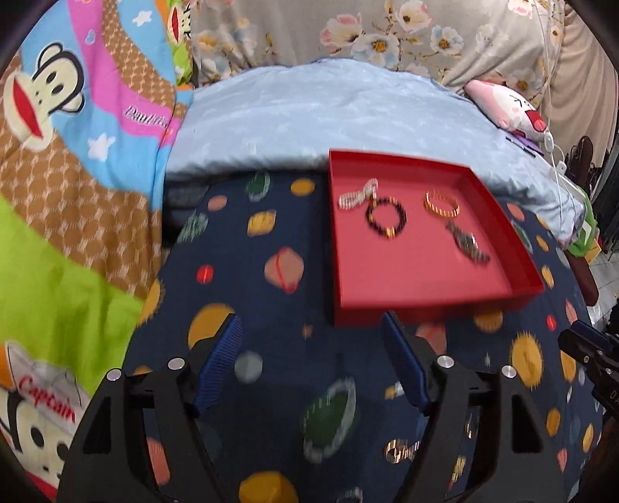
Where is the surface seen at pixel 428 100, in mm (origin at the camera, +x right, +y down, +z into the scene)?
(440, -562, 673)

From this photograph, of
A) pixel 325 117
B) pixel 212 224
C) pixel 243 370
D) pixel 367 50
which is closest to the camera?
pixel 243 370

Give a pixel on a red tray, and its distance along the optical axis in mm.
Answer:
(425, 305), 167 mm

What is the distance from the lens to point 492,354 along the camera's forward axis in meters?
0.17

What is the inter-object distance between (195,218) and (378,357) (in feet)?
0.93

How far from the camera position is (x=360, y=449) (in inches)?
5.27

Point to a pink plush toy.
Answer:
(510,113)

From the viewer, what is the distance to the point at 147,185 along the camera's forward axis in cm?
29.0

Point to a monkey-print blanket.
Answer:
(77,154)

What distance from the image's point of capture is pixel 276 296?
0.23 meters

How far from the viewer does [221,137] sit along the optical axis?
368 mm

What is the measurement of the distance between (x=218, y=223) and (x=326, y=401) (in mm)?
244

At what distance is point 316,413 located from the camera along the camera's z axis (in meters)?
0.16

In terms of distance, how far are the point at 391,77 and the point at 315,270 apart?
97.5cm

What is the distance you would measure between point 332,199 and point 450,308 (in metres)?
0.16

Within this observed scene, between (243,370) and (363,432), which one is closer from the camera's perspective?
(363,432)

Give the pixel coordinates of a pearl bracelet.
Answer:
[355, 196]

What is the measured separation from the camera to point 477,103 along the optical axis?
712mm

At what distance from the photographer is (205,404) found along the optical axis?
0.210 feet

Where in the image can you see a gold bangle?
(442, 203)

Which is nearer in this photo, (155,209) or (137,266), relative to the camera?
(137,266)

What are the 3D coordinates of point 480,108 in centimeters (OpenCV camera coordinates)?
(76.0, -63.5, 70.7)

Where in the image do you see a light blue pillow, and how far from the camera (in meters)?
(328,113), 0.453 meters
